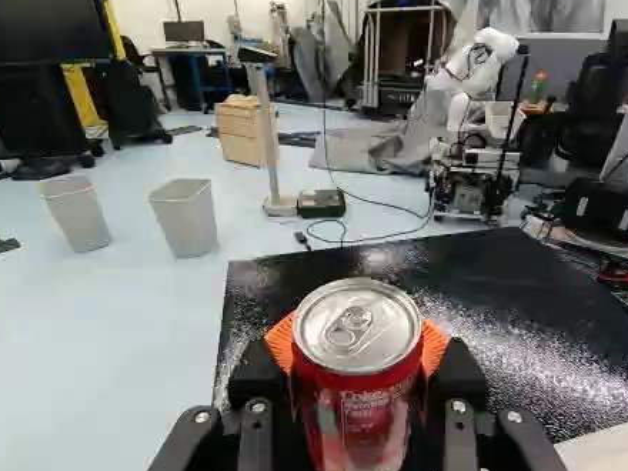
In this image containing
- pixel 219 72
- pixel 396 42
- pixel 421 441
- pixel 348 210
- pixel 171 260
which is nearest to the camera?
pixel 421 441

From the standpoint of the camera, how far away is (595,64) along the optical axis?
188.0 cm

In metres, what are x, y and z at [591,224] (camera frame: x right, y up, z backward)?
(1.170, 0.050, -1.301)

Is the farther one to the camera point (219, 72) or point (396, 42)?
point (219, 72)

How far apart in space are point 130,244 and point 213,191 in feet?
3.186

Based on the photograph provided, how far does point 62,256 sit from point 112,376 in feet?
3.946

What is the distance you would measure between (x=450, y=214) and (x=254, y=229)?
1371 millimetres

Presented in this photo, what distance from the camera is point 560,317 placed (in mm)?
345

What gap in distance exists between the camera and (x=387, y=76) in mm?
5069

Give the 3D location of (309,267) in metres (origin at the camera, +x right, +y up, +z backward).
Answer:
(-0.005, -0.045, -0.474)

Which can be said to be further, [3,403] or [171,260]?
[171,260]

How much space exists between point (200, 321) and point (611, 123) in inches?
103.73

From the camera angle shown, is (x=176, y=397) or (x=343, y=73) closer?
(x=176, y=397)

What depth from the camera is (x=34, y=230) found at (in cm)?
258.9

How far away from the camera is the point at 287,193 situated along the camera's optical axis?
303.3cm

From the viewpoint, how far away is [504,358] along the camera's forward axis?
304 mm

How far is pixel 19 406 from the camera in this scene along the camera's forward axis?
4.187ft

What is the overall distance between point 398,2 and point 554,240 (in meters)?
3.997

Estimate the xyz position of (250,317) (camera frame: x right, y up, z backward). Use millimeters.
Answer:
(-70, -94, -396)

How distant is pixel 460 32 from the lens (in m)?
3.028

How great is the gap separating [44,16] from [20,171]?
136.0 cm

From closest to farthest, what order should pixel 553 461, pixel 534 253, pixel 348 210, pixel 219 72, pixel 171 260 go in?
pixel 553 461 → pixel 534 253 → pixel 171 260 → pixel 348 210 → pixel 219 72

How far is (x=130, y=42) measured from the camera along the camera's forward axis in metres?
5.926
